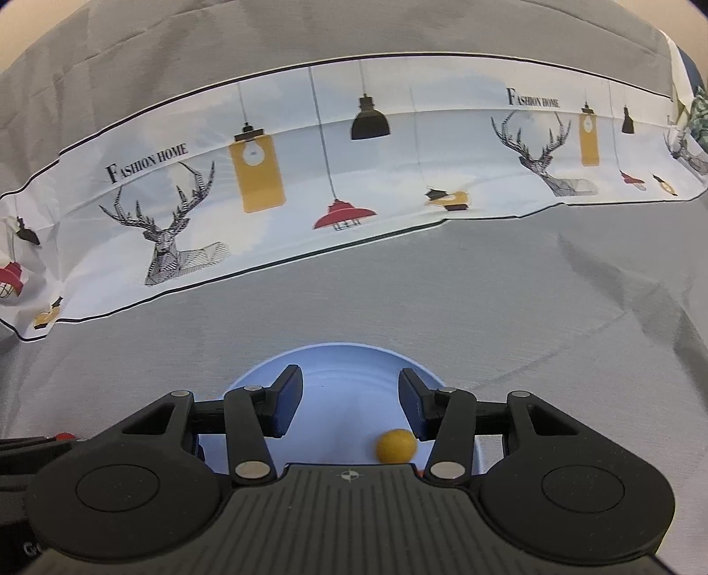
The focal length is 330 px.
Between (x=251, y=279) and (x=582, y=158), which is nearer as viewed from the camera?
(x=251, y=279)

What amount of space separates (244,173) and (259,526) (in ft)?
1.511

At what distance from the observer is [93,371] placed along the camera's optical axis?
0.280 metres

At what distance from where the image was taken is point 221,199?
43.9cm

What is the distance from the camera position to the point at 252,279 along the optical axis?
14.04 inches

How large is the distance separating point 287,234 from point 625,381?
416 millimetres

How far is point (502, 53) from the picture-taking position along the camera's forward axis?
15.10 inches

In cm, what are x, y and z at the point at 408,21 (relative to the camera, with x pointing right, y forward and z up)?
(8.2, 34.4, 39.2)

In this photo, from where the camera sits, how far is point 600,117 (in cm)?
45.8

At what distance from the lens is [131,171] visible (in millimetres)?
376

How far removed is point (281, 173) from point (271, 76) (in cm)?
14.3

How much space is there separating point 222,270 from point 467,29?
0.500m

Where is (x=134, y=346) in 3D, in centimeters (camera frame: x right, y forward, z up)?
(-23.7, 30.4, -5.4)

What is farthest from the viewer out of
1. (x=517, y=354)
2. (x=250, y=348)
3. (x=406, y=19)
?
(x=406, y=19)

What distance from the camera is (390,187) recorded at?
45.7 centimetres

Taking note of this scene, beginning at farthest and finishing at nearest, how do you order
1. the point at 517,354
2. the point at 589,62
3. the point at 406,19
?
the point at 589,62, the point at 406,19, the point at 517,354

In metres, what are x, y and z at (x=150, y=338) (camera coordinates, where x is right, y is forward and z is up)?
(-0.218, 0.311, -0.045)

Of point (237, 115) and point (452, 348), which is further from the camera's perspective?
point (237, 115)

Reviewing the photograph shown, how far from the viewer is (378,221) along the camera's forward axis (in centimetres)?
40.3

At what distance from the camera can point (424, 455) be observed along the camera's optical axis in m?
0.210

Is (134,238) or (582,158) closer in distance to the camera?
(134,238)

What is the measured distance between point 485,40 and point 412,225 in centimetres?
34.5

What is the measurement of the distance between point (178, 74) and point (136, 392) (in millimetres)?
397
